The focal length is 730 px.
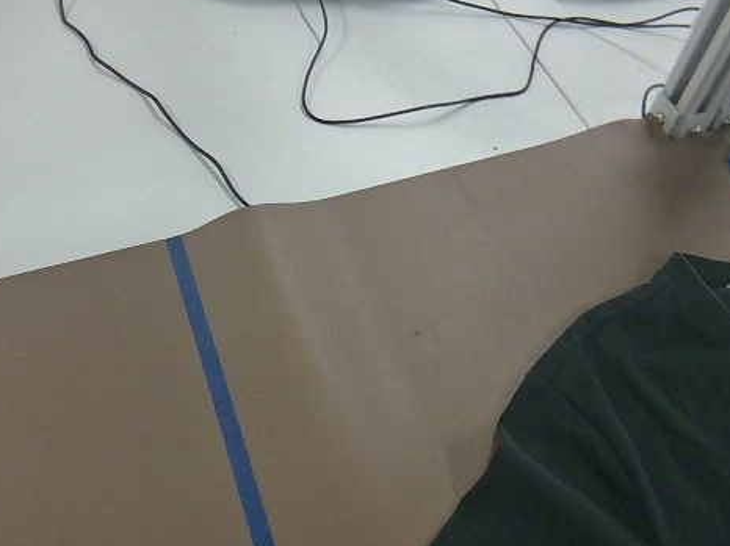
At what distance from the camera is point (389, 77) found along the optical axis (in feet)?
2.379

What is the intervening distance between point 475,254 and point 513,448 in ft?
0.449

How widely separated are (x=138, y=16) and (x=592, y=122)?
46.8 cm

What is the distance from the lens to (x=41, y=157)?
0.630 m

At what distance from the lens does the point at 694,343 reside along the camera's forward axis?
0.439 m

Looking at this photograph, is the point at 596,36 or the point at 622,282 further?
the point at 596,36

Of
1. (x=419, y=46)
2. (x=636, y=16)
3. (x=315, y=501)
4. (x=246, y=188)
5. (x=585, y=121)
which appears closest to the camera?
(x=315, y=501)

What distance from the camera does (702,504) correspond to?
1.261ft

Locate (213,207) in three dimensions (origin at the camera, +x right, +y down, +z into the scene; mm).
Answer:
(-127, -55, 615)

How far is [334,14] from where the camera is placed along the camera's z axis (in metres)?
0.773

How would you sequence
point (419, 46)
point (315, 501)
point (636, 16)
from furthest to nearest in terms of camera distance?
1. point (636, 16)
2. point (419, 46)
3. point (315, 501)

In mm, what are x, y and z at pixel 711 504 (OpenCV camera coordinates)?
(186, 124, 385)

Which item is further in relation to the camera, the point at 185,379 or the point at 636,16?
the point at 636,16

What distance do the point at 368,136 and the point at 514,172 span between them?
0.649 feet

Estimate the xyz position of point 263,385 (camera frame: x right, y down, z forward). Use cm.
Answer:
(-5.7, 6.4, 41.1)

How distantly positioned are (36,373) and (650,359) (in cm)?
35.3

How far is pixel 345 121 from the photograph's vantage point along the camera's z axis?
2.249ft

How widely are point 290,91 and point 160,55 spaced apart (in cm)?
13.4

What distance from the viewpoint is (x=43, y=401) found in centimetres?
39.8

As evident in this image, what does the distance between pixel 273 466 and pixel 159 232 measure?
0.275m

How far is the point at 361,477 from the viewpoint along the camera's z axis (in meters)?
0.386

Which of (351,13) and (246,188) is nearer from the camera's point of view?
(246,188)

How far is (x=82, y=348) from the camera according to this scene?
0.417 meters
